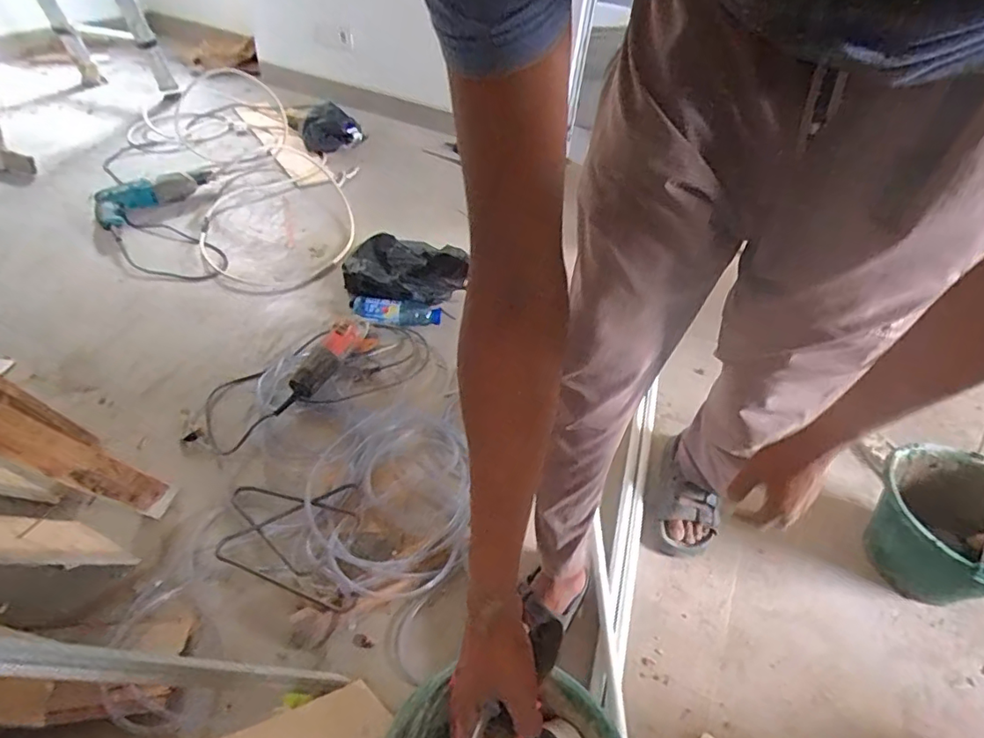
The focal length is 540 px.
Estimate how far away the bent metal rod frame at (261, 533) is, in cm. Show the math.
Endpoints: (237, 487), (338, 611)
Physical span ≈ 26.8 cm
Apparent span = sqrt((338 - 237)^2 + (611 - 487)^2) = 160 px
Depth = focal length * physical span / apparent span = 540 * 26.8 / 160 = 90.5 cm
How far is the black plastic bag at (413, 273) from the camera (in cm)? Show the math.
Endpoints: (343, 262), (467, 277)
Physical span ≈ 31.8 cm
Apparent span = sqrt((467 - 343)^2 + (277 - 262)^2) = 125 px
Depth = focal length * physical span / apparent span = 540 * 31.8 / 125 = 137.4 cm
